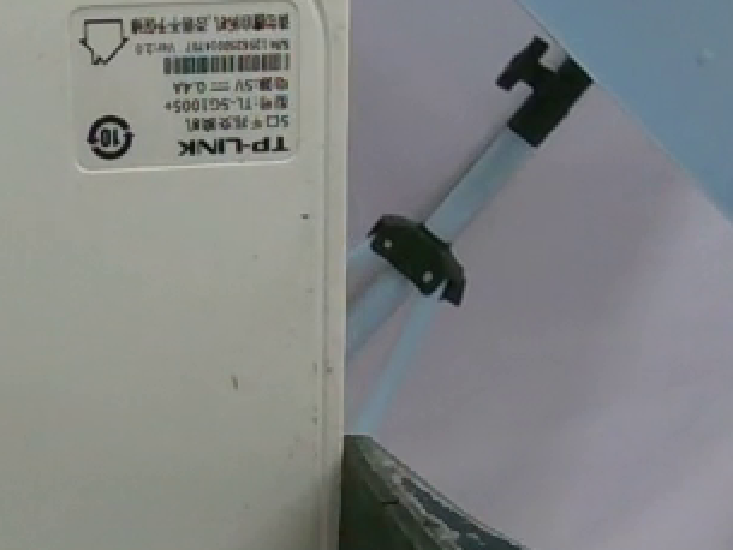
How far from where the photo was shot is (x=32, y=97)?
0.114m

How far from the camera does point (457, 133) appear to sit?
97.6cm

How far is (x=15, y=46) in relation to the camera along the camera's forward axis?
0.370 ft

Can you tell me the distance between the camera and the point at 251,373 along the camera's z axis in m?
0.128

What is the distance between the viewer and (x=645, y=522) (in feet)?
2.591

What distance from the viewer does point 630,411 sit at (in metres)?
0.836

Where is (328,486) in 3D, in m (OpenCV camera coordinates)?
(-0.005, 0.027, 0.133)

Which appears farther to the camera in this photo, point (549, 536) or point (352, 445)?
point (549, 536)

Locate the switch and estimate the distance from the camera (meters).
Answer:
[66,342], 0.120 meters

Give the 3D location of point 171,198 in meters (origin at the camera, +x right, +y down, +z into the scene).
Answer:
(-0.023, -0.009, 0.121)

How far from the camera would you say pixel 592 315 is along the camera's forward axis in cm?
89.8

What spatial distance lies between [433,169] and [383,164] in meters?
0.052

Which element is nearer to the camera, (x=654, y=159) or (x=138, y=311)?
(x=138, y=311)

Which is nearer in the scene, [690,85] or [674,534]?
[690,85]

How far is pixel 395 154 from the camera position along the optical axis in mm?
961

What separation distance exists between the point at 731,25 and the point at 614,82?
7.7cm

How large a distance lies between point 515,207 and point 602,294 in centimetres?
12.0

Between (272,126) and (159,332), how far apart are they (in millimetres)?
28
